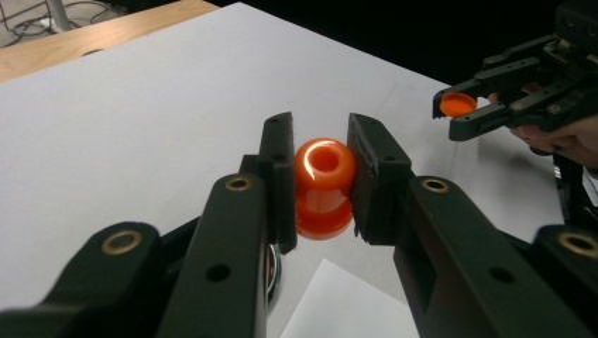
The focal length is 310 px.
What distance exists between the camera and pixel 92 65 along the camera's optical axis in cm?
32.2

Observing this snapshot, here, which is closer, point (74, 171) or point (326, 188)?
point (326, 188)

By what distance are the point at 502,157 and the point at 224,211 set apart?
1.208ft

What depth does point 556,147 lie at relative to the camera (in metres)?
0.283

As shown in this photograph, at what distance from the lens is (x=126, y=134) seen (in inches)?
10.08

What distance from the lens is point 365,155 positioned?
0.286ft

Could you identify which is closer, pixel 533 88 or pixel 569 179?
pixel 533 88

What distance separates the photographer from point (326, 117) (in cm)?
32.9

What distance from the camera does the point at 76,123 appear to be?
10.05 inches

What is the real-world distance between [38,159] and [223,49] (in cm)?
25.2

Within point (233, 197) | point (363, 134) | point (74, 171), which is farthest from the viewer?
point (74, 171)

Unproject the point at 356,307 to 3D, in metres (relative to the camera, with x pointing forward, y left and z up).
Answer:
(0.186, -0.036, -0.085)

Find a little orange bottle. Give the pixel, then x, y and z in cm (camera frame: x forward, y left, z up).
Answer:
(323, 186), at (9.3, -0.8, -0.6)

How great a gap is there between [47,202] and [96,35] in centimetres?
31.7

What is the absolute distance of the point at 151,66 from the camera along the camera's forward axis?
34.1 cm

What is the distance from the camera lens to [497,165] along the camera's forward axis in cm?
32.4

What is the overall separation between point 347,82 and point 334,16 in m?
0.257

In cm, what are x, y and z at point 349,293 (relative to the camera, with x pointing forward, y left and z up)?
(19.2, -3.2, -7.9)
